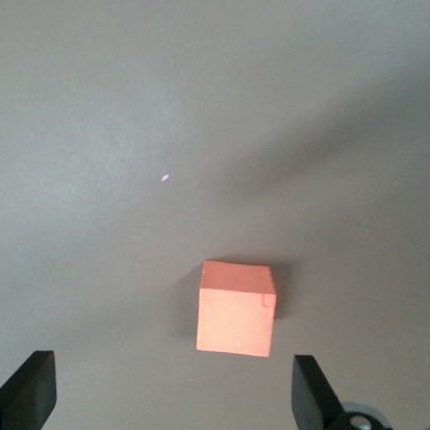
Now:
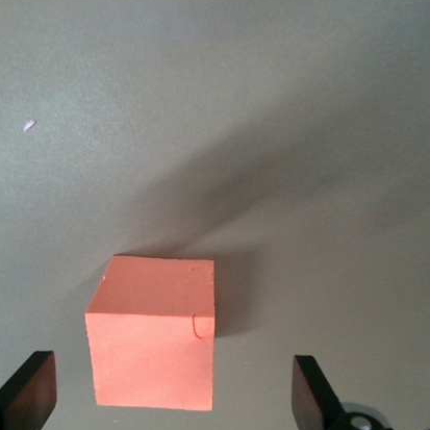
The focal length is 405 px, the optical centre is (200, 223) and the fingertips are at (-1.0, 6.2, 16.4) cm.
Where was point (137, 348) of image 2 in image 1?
[227, 312]
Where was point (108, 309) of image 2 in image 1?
[213, 286]
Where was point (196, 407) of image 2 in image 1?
[259, 354]
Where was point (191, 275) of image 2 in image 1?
[256, 273]
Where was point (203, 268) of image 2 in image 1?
[263, 270]
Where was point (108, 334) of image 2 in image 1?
[211, 302]
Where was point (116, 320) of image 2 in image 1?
[217, 293]
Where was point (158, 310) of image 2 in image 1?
[242, 289]
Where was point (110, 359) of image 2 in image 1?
[210, 318]
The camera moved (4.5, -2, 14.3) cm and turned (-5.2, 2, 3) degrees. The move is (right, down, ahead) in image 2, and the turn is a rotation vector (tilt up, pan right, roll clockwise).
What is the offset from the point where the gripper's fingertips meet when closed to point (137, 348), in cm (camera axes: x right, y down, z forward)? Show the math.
Match in image 1: (227, 312)
Lens distortion: small
With the camera's turn undone = (227, 312) rotated by (5.2, -2, -3) degrees = (216, 273)
Shift in x = 216 - 137 = 79 px
Pixels from centre = 216 - 200 = 16 px
Depth = (focal length * move right - pixels from centre * move ahead) / shift = (405 * 4.5 - 16 * 14.3) / 79 = (1822.5 - 228.8) / 79 = 1593.7 / 79 = 20.2 cm
Right of the camera = (x - centre x) * depth / focal length = (137 - 200) * 20.2 / 405 = -3.1 cm
Down from the camera = (y - centre y) * depth / focal length = (348 - 223) * 20.2 / 405 = 6.2 cm
Offset = (right, down, depth) - fingertips = (-3.1, 6.2, 20.2) - (-1.0, 6.2, 16.4) = (-2.1, 0.0, 3.8) cm
Would the fingertips close on that exact spot? no
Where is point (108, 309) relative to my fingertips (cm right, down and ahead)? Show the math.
Match in image 1: (213, 286)
Lens distortion: small
With the camera's turn undone = (213, 286) rotated by (5.2, -2, -3) degrees = (201, 248)
Shift in x = 201 - 108 = 93 px
Pixels from centre = 201 - 200 = 1 px
Depth = (focal length * move right - pixels from centre * move ahead) / shift = (405 * 4.5 - 1 * 14.3) / 93 = (1822.5 - 14.3) / 93 = 1808.2 / 93 = 19.4 cm
Right of the camera = (x - centre x) * depth / focal length = (108 - 200) * 19.4 / 405 = -4.4 cm
Down from the camera = (y - centre y) * depth / focal length = (309 - 223) * 19.4 / 405 = 4.1 cm
Offset = (right, down, depth) - fingertips = (-4.4, 4.1, 19.4) - (-1.0, 6.2, 16.4) = (-3.4, -2.1, 3.0) cm
Would the fingertips close on that exact spot? no
